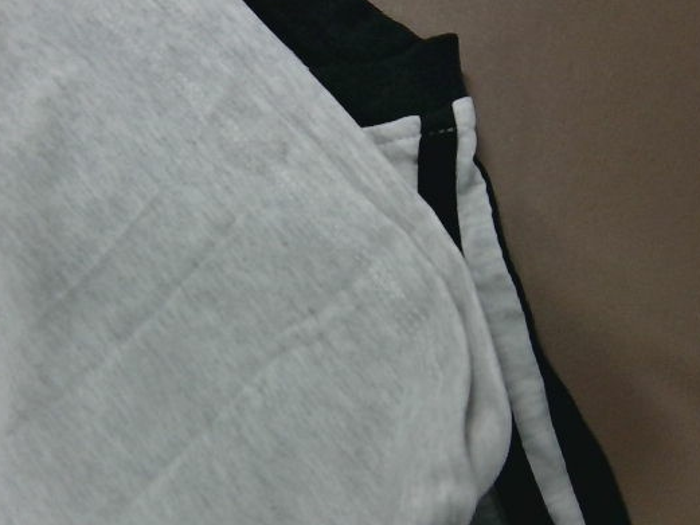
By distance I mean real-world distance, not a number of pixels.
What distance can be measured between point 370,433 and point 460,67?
11.1 centimetres

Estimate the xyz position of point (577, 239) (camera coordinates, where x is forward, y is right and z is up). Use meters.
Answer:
(0.183, 0.066, 0.007)

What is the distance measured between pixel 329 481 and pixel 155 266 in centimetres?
8.7

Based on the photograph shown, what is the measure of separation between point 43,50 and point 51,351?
10.6cm

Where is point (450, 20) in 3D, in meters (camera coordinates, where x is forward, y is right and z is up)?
(0.195, 0.032, 0.076)

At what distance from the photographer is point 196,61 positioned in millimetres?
204

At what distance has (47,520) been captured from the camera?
198mm

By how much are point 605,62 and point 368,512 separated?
0.489ft

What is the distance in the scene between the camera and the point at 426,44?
7.36 inches

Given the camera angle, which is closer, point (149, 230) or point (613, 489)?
point (613, 489)

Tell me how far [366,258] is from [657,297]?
0.272 feet

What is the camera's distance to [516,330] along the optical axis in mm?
178

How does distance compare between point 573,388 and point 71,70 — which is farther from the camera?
point 71,70

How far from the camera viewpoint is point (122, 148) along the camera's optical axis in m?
0.206

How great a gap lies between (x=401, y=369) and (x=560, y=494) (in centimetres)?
5.4

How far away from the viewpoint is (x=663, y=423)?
174 millimetres

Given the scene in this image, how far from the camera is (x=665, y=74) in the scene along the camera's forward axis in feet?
0.599

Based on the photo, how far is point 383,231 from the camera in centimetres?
18.5

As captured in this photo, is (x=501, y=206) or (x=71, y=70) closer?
(x=501, y=206)

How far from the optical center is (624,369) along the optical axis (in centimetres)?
17.7

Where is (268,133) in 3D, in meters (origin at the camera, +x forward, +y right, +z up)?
(0.196, -0.026, 0.041)
